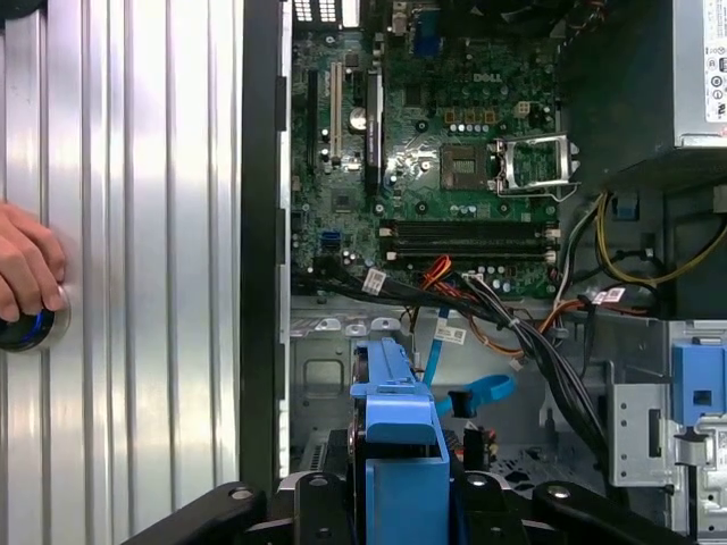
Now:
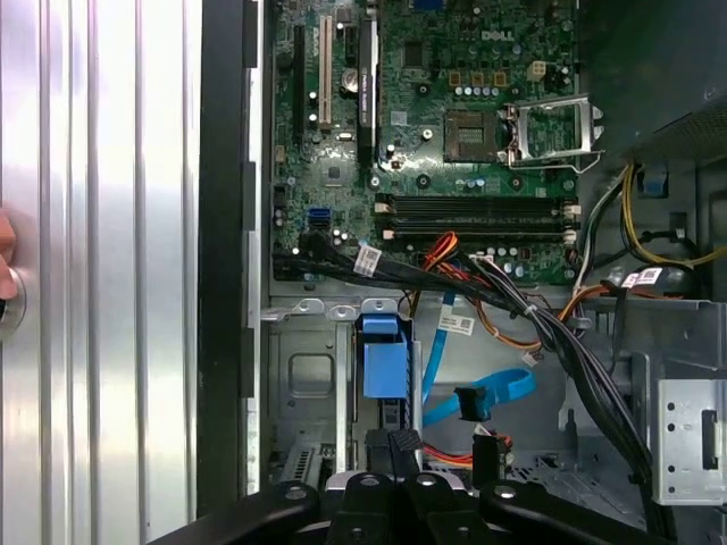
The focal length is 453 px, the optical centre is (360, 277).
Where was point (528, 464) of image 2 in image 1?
[514, 457]
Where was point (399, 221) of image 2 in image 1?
[400, 243]
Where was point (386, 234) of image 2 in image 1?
[389, 255]
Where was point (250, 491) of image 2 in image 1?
[281, 475]
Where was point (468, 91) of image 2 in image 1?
[461, 128]
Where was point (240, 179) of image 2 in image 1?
[273, 224]
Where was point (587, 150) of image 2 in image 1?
[566, 181]
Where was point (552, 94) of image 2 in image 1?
[536, 130]
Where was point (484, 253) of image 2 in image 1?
[475, 272]
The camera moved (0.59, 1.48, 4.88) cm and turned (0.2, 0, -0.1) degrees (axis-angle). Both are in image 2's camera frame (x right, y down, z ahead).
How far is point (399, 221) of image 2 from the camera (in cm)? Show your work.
In image 1: (400, 243)
Lens distortion: small
Corrected for the turn = (400, 243) rotated by (-0.2, 0, 0.1) degrees = (400, 245)
Parallax in y = 245 - 221 = 24 px
Pixels from centre = 245 - 277 = -32 px
Depth = (focal length * move down - pixels from centre * move ahead) / parallax = (453 * 1.48 - (-32) * 4.88) / 24 = (670.44 - (-156.16)) / 24 = 826.6 / 24 = 34.4 cm
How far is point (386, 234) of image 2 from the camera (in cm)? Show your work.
In image 1: (389, 255)
Lens distortion: small
Corrected for the turn = (389, 255) rotated by (-0.2, 0, 0.1) degrees = (389, 257)
Parallax in y = 257 - 234 = 23 px
Pixels from centre = 257 - 277 = -20 px
Depth = (focal length * move down - pixels from centre * move ahead) / parallax = (453 * 1.48 - (-20) * 4.88) / 23 = (670.44 - (-97.6)) / 23 = 768.04 / 23 = 33.4 cm
